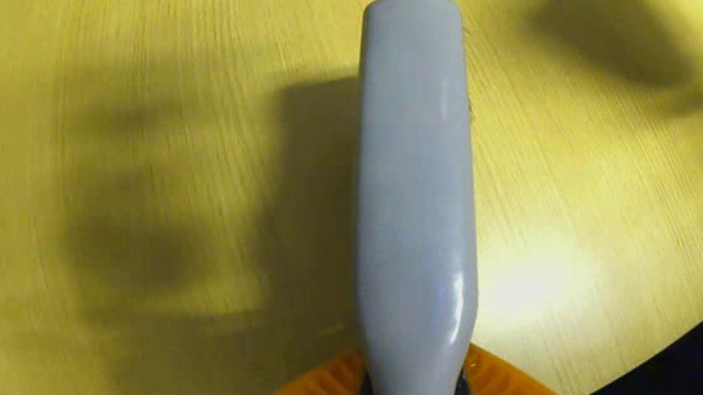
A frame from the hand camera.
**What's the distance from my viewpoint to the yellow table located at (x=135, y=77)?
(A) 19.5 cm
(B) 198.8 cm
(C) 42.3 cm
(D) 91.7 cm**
A

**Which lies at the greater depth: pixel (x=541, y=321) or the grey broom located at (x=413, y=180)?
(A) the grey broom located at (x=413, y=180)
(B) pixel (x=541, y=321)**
B

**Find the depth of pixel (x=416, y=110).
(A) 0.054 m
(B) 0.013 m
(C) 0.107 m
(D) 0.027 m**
C

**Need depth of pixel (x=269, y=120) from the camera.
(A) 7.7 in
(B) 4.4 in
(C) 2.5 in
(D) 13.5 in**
A

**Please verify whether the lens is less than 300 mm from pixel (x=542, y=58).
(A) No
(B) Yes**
B

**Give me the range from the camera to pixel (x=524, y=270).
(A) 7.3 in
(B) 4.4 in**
A

